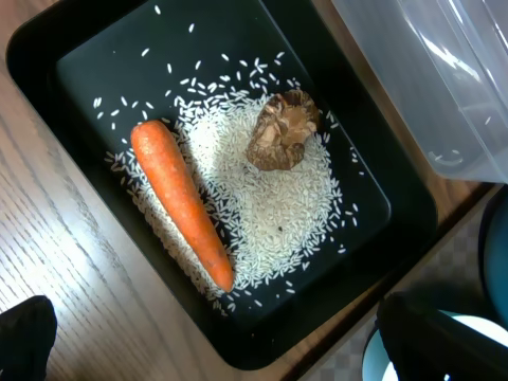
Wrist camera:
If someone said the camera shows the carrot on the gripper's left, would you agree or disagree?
agree
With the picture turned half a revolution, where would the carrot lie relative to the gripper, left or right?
right
